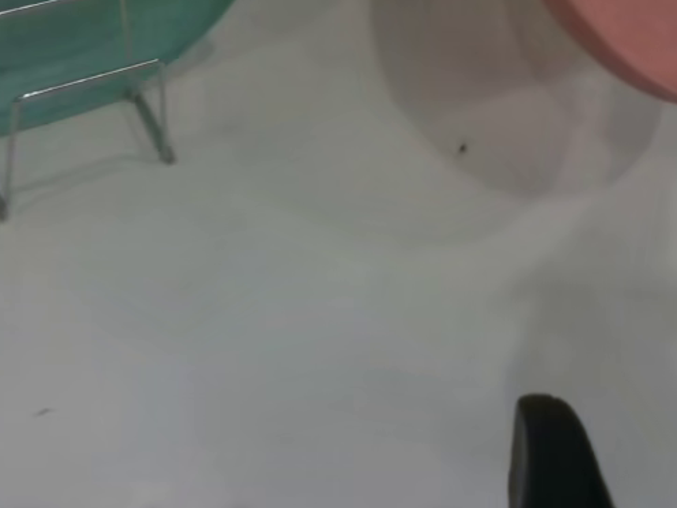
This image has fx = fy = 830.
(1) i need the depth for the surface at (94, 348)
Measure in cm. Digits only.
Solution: 39.4
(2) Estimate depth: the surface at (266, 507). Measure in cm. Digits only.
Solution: 39.4
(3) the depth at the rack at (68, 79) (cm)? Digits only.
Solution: 41.0
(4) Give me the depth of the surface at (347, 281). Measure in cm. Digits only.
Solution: 44.0
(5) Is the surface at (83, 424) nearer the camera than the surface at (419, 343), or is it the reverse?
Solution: surface at (83, 424)
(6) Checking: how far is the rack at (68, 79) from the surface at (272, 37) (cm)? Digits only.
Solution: 11.7
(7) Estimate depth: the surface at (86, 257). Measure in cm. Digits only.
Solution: 40.5
